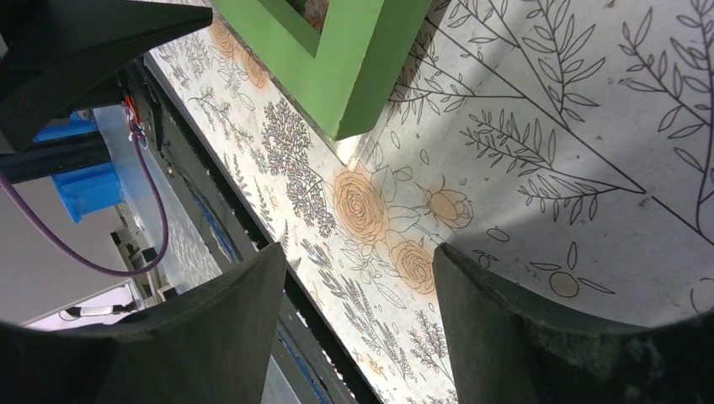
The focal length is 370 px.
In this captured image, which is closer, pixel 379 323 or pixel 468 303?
pixel 468 303

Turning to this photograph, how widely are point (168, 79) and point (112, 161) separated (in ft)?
1.99

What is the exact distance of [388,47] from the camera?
0.367 feet

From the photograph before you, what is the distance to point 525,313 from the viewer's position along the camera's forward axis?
75mm

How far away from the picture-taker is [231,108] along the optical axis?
25.5cm

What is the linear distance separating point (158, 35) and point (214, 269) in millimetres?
313

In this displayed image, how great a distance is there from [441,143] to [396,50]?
1.46 inches

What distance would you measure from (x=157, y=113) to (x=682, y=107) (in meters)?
0.42

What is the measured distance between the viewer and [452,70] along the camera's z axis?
0.393ft

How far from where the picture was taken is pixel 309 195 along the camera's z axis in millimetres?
217

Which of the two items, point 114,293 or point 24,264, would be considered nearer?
point 24,264

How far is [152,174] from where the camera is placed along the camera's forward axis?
51.8 centimetres

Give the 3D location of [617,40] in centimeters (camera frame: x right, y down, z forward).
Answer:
(6.1, -3.9, 8.5)

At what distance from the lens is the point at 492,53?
0.11 meters

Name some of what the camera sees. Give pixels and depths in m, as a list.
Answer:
- cloth (357, 287): 0.212 m

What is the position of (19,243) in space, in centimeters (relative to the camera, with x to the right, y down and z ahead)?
(-162.6, 17.9, 171.9)

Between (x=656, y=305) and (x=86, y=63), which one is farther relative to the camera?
(x=86, y=63)

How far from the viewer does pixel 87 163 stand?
77.1 cm
